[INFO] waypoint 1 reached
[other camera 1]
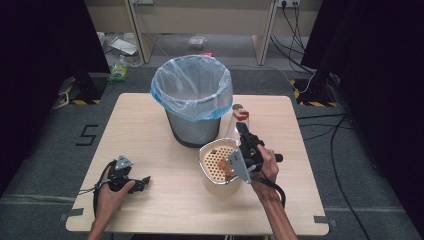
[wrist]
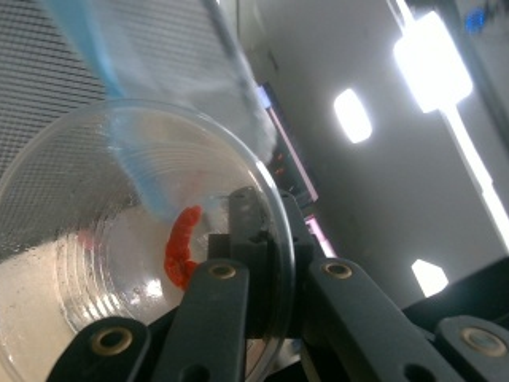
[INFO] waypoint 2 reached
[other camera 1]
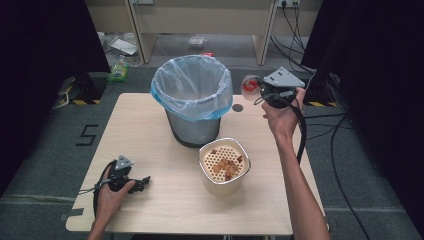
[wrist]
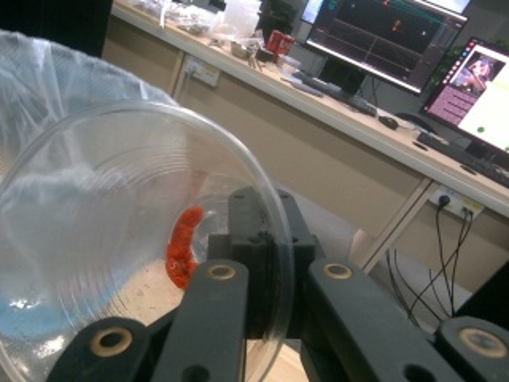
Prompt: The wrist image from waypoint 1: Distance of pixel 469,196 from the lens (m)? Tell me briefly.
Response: Maybe 1.76 metres.

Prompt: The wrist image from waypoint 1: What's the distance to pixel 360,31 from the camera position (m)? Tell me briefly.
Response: Around 1.77 metres.

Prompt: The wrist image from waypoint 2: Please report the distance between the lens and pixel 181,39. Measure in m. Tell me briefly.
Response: I'd say 1.44 metres.

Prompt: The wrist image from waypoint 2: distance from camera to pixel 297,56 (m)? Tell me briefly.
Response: Its depth is about 1.81 metres.

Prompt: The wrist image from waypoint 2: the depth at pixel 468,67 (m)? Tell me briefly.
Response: About 1.48 metres from the camera.

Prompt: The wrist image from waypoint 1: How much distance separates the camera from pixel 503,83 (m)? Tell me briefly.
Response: It's roughly 1.44 metres from the lens.

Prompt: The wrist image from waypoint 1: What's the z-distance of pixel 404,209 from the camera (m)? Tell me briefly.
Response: Pixel 404,209 sits about 2.10 metres away.

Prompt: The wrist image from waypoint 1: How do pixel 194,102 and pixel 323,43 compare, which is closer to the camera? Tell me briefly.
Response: Pixel 194,102 is nearer.

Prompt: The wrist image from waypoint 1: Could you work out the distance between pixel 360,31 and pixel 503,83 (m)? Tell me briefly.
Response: I get 0.67 metres.

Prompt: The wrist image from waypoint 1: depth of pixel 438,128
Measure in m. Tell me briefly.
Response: Somewhere near 1.71 metres.

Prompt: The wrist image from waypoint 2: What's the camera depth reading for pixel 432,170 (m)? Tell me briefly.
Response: 1.32 metres from the camera.

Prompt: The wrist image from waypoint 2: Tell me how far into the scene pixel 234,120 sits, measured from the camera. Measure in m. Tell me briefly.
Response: It's about 1.54 metres away.

